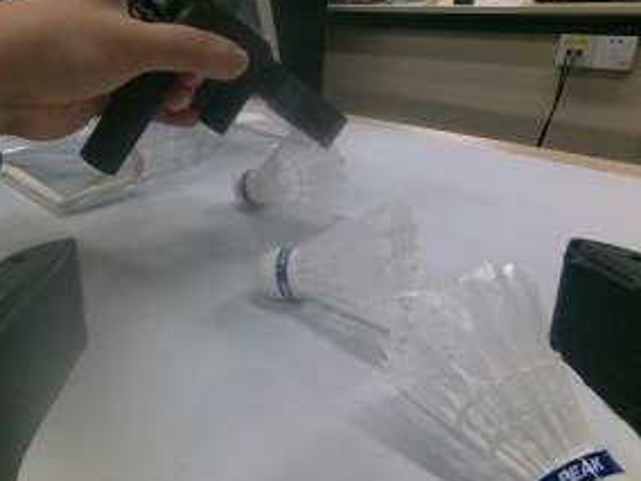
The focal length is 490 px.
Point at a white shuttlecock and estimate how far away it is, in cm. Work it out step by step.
Location: (294, 184)
Edges: (261, 163), (344, 192)
Size in pixels = sqrt((344 - 261)^2 + (192 - 163)^2) = 88 px
Actual size ≈ 6.0 cm
Distance = focal length * actual size / size in pixels = 490 * 6.0 / 88 = 33.4 cm
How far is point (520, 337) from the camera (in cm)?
15.0
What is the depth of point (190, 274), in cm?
27.5
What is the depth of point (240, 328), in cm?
23.0
